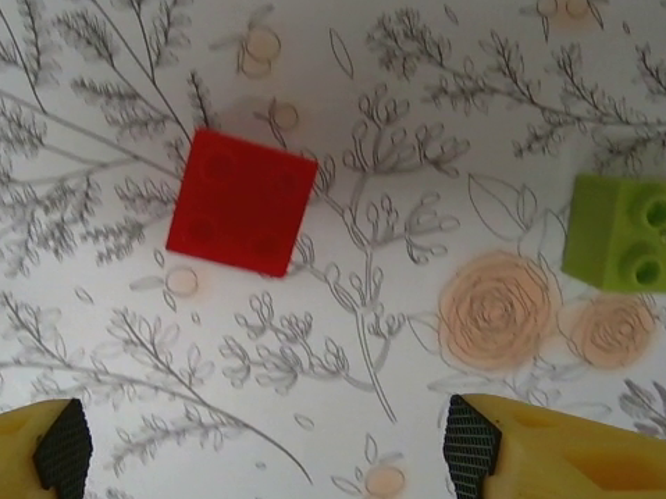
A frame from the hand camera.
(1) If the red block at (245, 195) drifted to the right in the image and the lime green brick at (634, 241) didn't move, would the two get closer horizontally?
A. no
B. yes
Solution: B.
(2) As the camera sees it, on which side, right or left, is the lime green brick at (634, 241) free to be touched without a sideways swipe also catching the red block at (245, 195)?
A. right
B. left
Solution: A.
